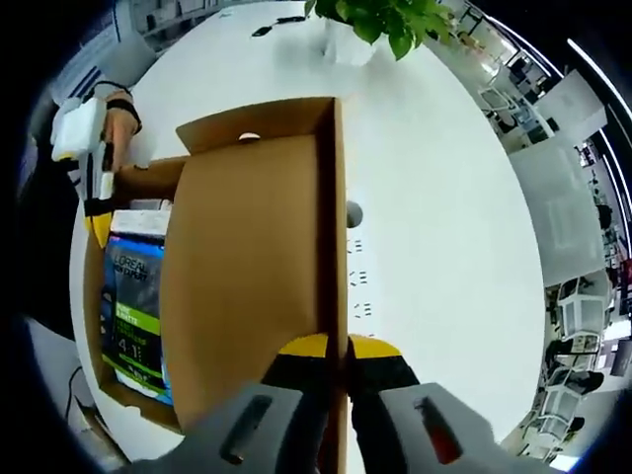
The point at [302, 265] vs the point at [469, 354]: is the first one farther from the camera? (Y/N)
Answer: N
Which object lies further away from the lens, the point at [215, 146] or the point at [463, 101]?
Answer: point at [463, 101]
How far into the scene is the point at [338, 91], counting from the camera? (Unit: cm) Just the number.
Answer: 35.2
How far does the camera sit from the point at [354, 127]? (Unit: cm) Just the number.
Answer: 33.0
